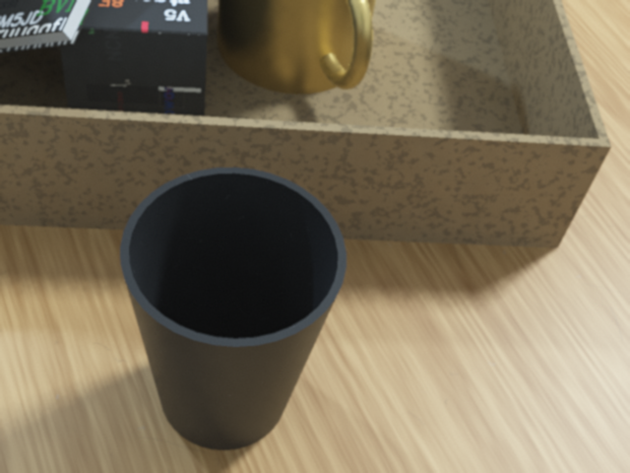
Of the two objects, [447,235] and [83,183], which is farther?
[447,235]

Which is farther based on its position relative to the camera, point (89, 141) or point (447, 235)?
point (447, 235)

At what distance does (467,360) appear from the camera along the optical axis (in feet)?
1.368

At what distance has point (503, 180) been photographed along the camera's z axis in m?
0.424

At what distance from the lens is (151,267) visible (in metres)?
0.340

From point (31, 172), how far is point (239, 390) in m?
0.157

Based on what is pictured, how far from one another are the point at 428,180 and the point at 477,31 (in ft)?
0.614

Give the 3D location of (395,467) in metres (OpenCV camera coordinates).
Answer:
(0.034, 0.097, 0.379)

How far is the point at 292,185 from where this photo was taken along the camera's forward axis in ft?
1.102

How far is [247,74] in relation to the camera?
0.511 m

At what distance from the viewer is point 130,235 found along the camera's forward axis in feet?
1.025

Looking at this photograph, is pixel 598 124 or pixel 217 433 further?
pixel 598 124

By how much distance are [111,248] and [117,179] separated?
0.127ft

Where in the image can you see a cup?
(232, 287)

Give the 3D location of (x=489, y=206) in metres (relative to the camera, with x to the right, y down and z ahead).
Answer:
(0.085, -0.015, 0.438)

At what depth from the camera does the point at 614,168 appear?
509 millimetres

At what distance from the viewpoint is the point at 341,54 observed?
1.642ft

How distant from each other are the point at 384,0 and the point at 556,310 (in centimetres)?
24.4
